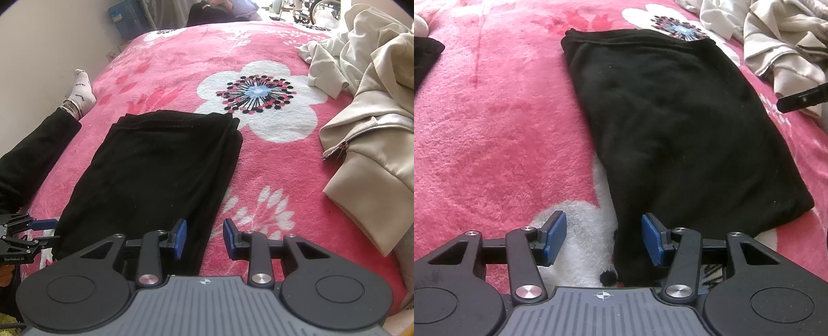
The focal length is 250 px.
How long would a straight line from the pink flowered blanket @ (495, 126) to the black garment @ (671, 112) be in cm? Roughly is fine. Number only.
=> 16
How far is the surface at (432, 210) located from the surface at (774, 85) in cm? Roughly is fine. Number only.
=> 51
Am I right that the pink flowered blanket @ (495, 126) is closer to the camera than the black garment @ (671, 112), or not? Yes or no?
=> yes
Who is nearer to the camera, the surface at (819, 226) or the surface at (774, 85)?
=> surface at (819, 226)
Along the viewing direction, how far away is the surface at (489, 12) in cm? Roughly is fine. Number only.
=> 30
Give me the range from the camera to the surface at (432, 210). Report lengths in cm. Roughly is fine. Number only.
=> 13
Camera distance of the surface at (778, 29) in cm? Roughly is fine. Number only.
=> 43
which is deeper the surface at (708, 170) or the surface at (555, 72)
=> surface at (555, 72)
